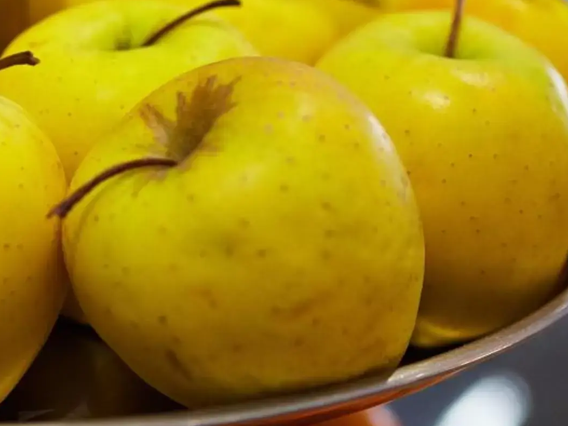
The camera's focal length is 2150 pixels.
[INFO] real distance the brown apple stem @ (101, 177) to the golden delicious apple @ (245, 236): 30 mm
[INFO] sensor-to-golden delicious apple @ (245, 236) distance: 406 mm
[INFO] the point at (255, 132) → the point at (26, 190) length: 47 mm
[INFO] the brown apple stem @ (101, 177) distance to camera: 412 mm
[INFO] the point at (543, 189) depth (from camera): 455 mm
